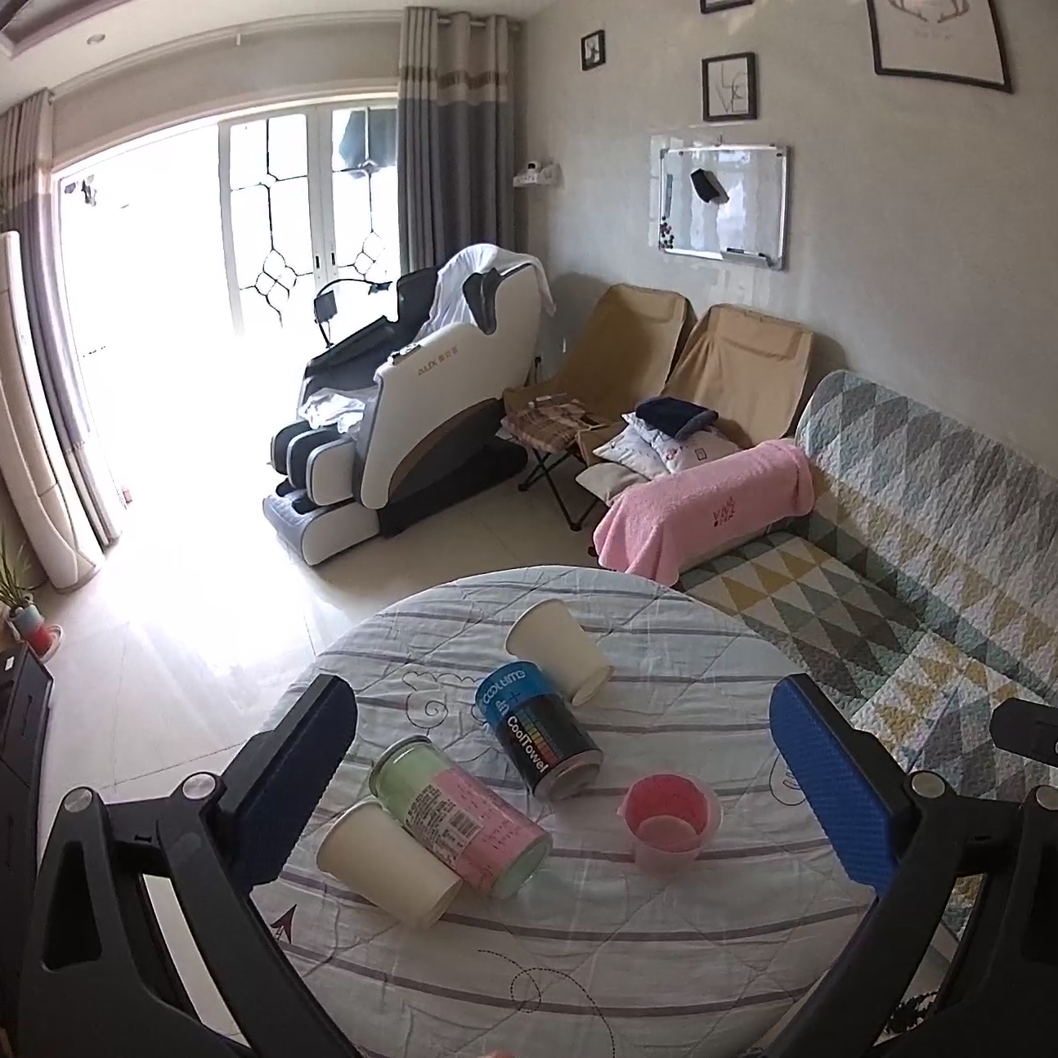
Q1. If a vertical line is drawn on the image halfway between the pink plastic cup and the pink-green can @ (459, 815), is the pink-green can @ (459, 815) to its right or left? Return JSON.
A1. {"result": "left"}

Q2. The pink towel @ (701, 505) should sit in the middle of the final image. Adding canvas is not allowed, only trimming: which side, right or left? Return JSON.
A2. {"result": "left"}

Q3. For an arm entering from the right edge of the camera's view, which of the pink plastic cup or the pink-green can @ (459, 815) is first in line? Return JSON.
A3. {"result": "the pink plastic cup"}

